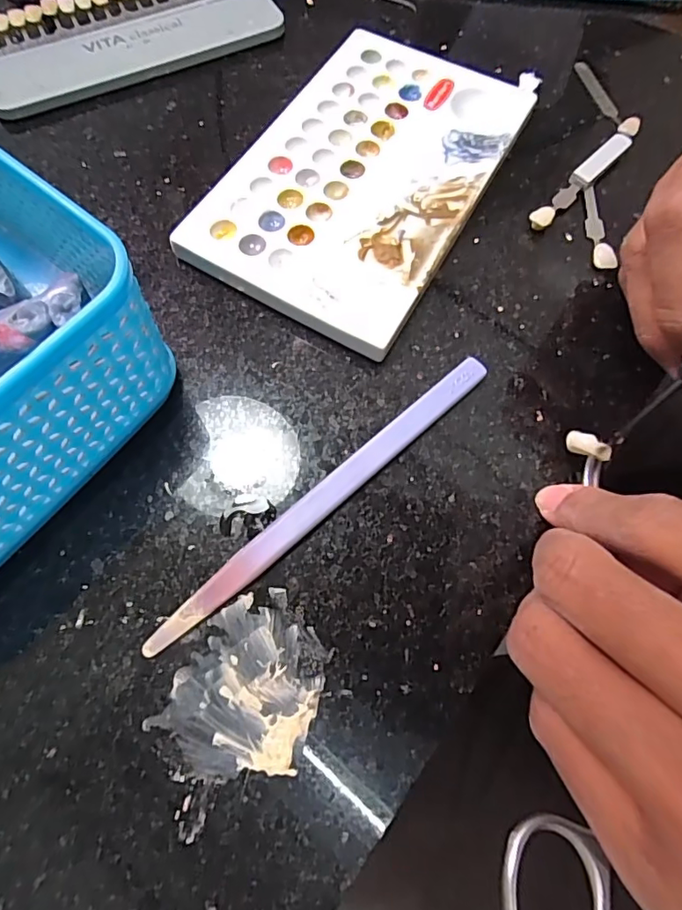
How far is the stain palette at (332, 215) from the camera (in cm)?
22.1
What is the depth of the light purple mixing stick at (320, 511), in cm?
16.9
